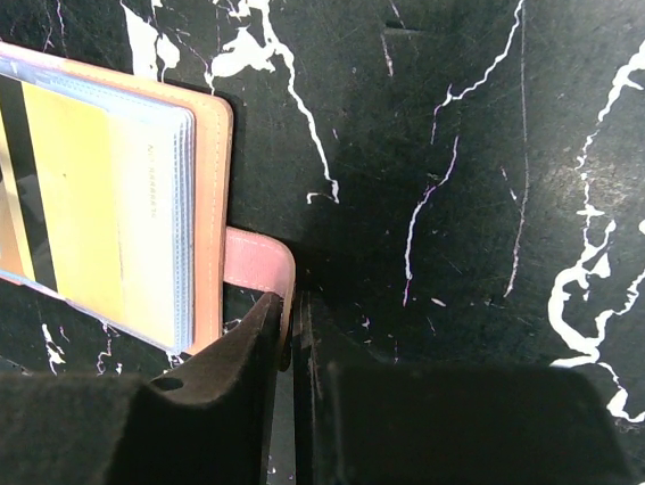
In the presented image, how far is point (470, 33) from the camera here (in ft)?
0.332

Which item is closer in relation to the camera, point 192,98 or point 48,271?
point 192,98

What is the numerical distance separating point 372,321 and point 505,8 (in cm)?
9.4

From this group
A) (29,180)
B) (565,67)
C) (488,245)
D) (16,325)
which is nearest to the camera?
(565,67)

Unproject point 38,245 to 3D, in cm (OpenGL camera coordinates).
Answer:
(-11.1, -0.1, -17.1)

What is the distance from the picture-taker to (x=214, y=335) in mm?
167

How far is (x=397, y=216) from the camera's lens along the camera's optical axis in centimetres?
12.7

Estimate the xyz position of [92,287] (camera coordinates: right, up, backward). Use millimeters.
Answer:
(-89, -17, -171)

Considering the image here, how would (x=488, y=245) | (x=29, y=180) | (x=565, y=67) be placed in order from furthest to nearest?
(x=29, y=180) > (x=488, y=245) > (x=565, y=67)

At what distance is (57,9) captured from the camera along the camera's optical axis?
0.433ft

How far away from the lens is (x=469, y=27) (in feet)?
0.330

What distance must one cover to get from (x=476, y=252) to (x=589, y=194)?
0.031 metres

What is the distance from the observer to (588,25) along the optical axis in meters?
0.094

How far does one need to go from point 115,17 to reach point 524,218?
0.126m

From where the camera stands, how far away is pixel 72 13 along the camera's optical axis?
0.429 ft

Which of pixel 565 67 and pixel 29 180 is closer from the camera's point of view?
pixel 565 67

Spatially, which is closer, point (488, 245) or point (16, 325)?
point (488, 245)

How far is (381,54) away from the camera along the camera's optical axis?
4.29 inches

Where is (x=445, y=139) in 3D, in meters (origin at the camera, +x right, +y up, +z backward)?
(0.031, 0.026, -0.113)

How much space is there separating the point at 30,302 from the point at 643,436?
0.250m

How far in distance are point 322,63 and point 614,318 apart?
103 mm

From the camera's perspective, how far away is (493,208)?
4.63 inches

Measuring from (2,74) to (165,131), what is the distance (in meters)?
0.062
